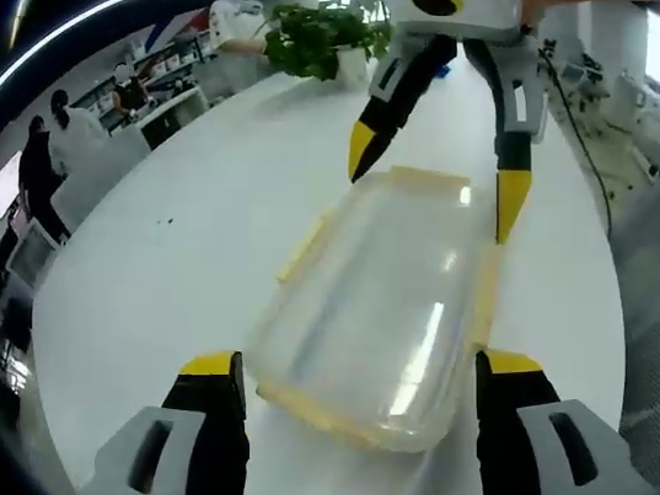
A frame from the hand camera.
Relative to the camera, the potted green plant at x=320, y=36 sits at a depth of 462 mm.
Relative to the camera, the white table at x=178, y=269 sits at a depth of 286 mm.
Point x=262, y=262 has a depth from the camera of 260 mm.
Between point x=540, y=317 and point x=188, y=338, the one that comes first in depth is point x=540, y=317.
In camera coordinates, point x=225, y=233 has a depth of 306 mm.
